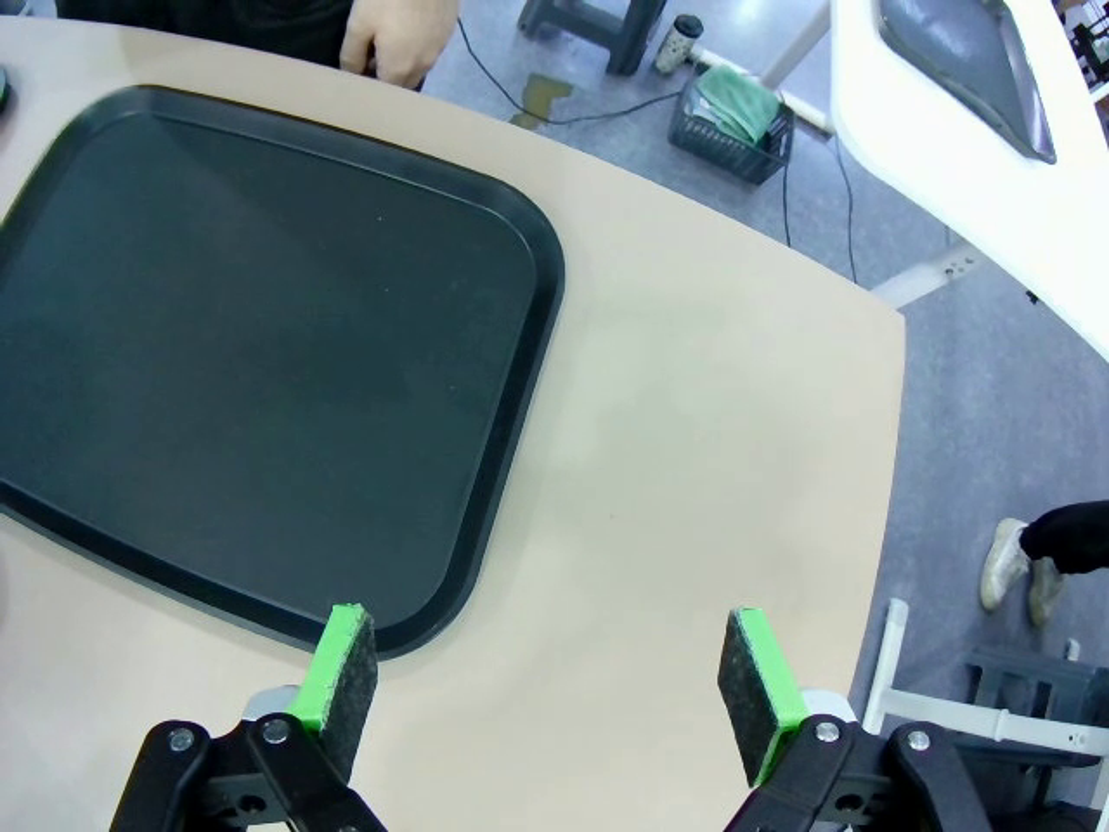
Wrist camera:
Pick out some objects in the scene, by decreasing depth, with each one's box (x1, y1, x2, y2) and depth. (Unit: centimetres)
1. white shoe: [1029, 556, 1064, 627], 141.4 cm
2. white shoe: [981, 518, 1029, 612], 139.3 cm
3. black plastic basket: [669, 81, 795, 184], 139.3 cm
4. green cloth: [697, 66, 780, 146], 138.8 cm
5. white table: [861, 598, 1109, 832], 122.0 cm
6. white table: [759, 0, 1109, 359], 51.1 cm
7. white table: [0, 19, 903, 832], 35.4 cm
8. black plastic tray: [0, 87, 563, 655], 29.5 cm

